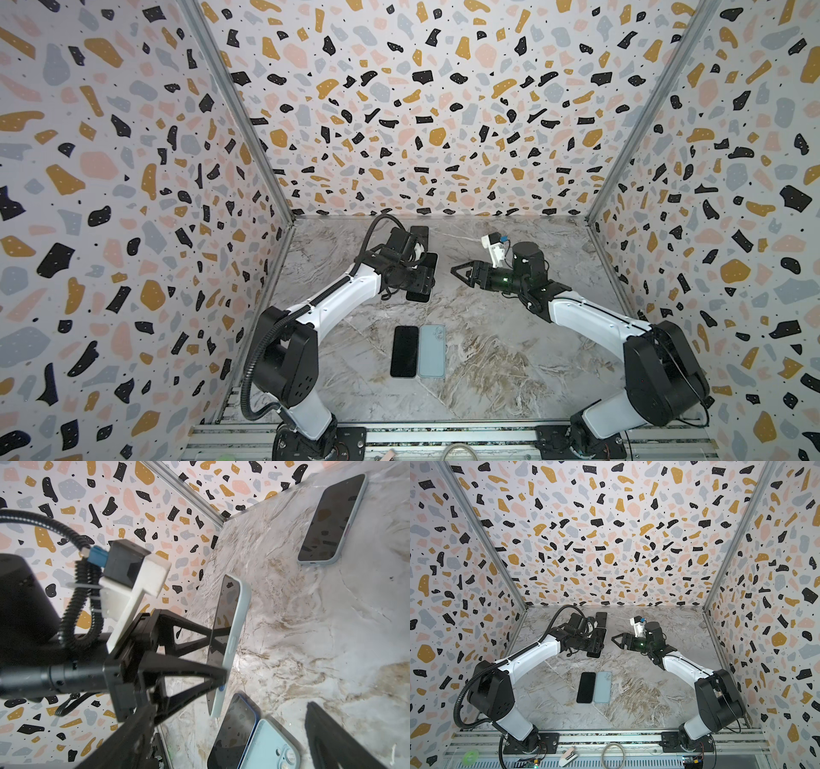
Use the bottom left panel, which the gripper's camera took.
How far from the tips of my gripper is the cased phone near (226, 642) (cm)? I estimate 7.7 centimeters.
